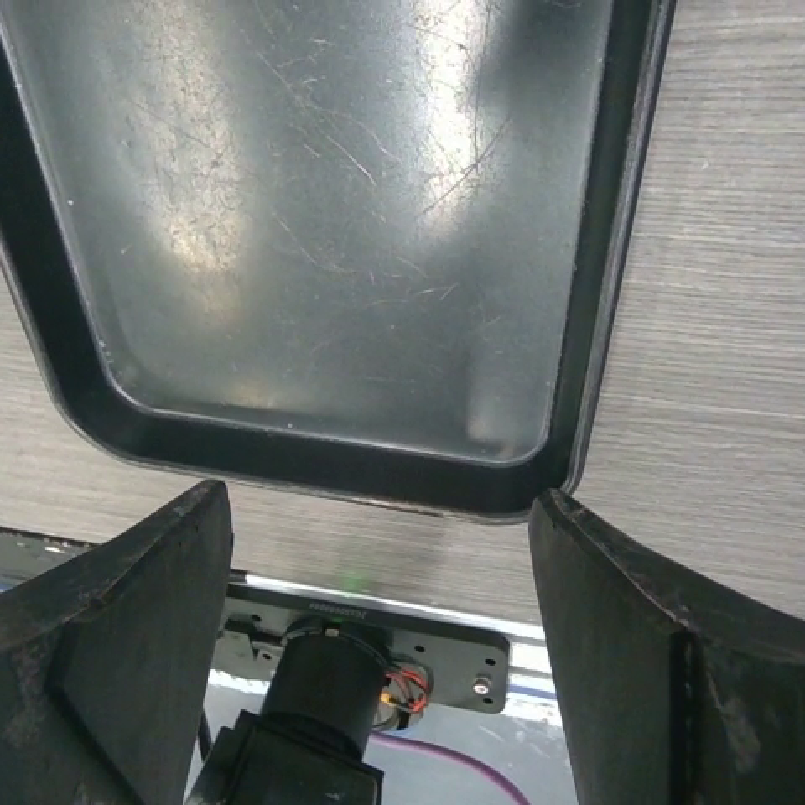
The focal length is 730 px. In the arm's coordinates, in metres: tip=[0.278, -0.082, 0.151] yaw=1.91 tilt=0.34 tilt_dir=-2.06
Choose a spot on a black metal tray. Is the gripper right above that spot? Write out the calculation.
Black metal tray: at (306, 188)
Spot straight below the gripper: (475, 234)
Gap right in the picture ≈ -0.064 m
Gap up in the picture ≈ 0.012 m
Picture right, in the arm's axes = (cos(yaw), sin(yaw)) = (cos(1.91), sin(1.91)) = (-0.333, 0.943)
Picture up, in the arm's axes = (-sin(yaw), cos(yaw)) = (-0.943, -0.333)
Move = gap right × picture right + gap up × picture up = -0.064 × (-0.333, 0.943) + 0.012 × (-0.943, -0.333) = (0.010, -0.064) m
Goal = tip + move = (0.278, -0.082) + (0.010, -0.064) = (0.288, -0.146) m
Length of the move = √(0.010² + (-0.064)²) = 0.065 m
Lined up (within 0.02 m)? 0.065 ≥ 0.02, so no
